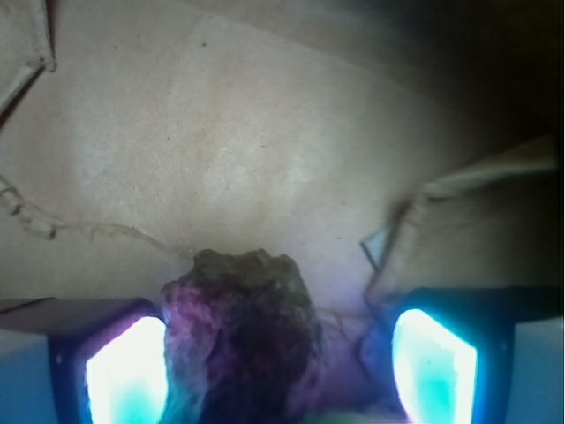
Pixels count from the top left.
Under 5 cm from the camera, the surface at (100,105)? no
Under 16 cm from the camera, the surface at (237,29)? yes
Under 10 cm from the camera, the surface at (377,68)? yes
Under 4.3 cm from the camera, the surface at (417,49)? no
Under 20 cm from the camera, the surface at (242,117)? yes
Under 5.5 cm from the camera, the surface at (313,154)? no
